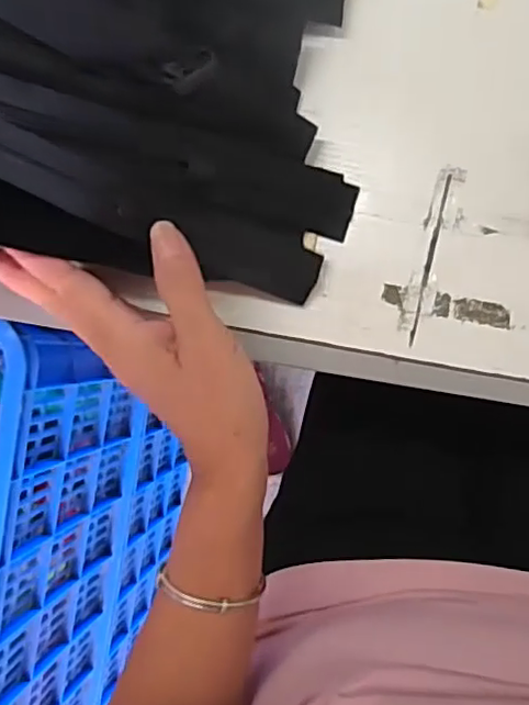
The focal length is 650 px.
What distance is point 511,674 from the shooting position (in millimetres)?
368

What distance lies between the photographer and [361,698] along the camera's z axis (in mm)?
317

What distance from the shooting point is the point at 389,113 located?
0.36 metres

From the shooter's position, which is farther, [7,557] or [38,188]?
[7,557]

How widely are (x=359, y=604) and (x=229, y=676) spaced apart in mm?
107

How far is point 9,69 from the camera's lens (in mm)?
307

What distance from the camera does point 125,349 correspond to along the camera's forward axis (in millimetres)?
318

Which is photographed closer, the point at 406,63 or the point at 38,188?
the point at 38,188

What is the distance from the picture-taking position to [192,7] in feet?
1.05

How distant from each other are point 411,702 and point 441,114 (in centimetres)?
30.7

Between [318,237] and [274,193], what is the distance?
0.114 feet

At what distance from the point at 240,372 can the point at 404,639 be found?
0.22 m

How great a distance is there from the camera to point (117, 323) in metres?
0.32

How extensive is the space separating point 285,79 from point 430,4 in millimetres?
89

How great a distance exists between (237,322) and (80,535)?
496 mm

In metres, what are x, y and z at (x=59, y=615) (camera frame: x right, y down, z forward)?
(-0.234, 0.302, 0.749)

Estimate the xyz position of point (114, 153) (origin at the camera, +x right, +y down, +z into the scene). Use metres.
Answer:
(-0.069, -0.093, 0.324)

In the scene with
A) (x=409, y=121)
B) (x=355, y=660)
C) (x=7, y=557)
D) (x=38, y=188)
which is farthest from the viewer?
(x=7, y=557)

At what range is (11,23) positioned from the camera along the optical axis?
0.977 ft

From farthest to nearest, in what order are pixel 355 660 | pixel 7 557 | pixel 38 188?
1. pixel 7 557
2. pixel 355 660
3. pixel 38 188

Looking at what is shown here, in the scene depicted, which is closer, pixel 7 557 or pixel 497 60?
pixel 497 60

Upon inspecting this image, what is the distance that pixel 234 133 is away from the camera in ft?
1.11

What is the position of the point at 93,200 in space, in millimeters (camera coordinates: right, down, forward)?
(-81, -72, 330)
